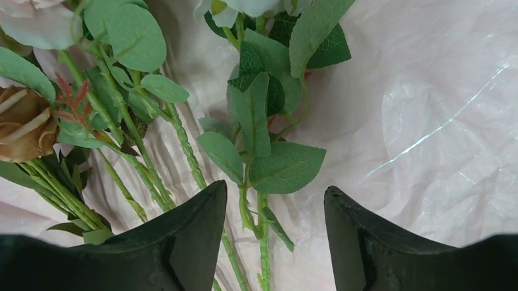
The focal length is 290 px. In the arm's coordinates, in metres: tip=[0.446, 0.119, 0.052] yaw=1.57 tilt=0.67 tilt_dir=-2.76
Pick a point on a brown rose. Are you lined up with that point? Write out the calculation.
Brown rose: at (29, 129)
Going straight down, the gripper lands at: (274, 190)
Gap right in the picture ≈ -0.117 m
Gap up in the picture ≈ 0.032 m
Picture right, in the arm's axes = (cos(yaw), sin(yaw)) = (cos(1.57), sin(1.57)) = (0.001, 1.000)
Picture up, in the arm's axes = (-sin(yaw), cos(yaw)) = (-1.000, 0.001)
Move = gap right × picture right + gap up × picture up = -0.117 × (0.001, 1.000) + 0.032 × (-1.000, 0.001) = (-0.032, -0.117) m
Target = tip + move = (0.446, 0.119) + (-0.032, -0.117) = (0.414, 0.002) m
Distance to move = √((-0.032)² + (-0.117)²) = 0.121 m
Lined up (within 0.02 m)? 0.121 ≥ 0.02, so no
